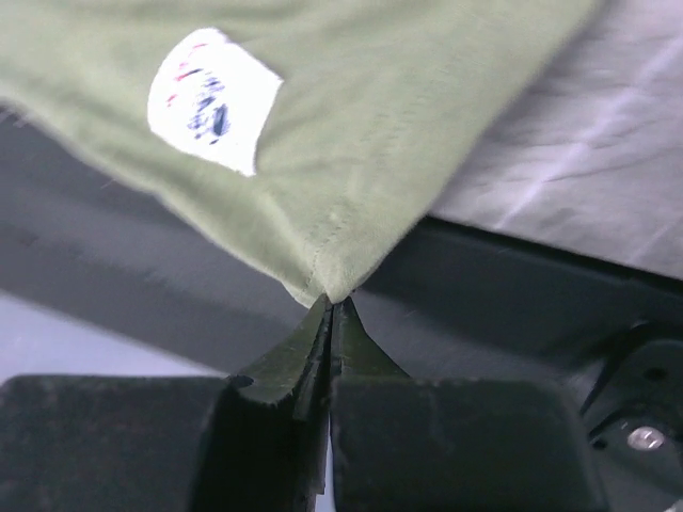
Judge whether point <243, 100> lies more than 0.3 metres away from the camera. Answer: No.
